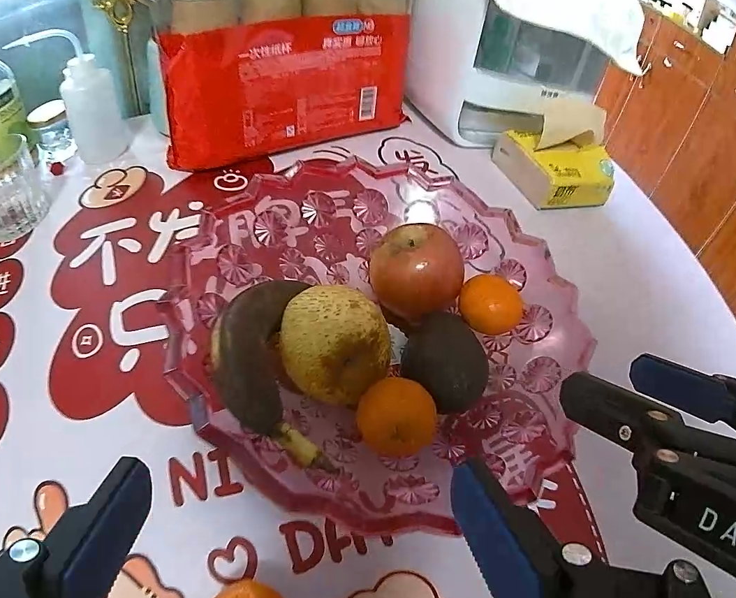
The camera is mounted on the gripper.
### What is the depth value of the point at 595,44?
Roughly 39.4 centimeters.

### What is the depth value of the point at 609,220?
Roughly 49.8 centimeters.

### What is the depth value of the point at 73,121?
Roughly 35.4 centimeters.

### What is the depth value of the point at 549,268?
Roughly 30.5 centimeters.

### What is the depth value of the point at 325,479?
Roughly 19.2 centimeters.

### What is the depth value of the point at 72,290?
Roughly 29.3 centimeters.

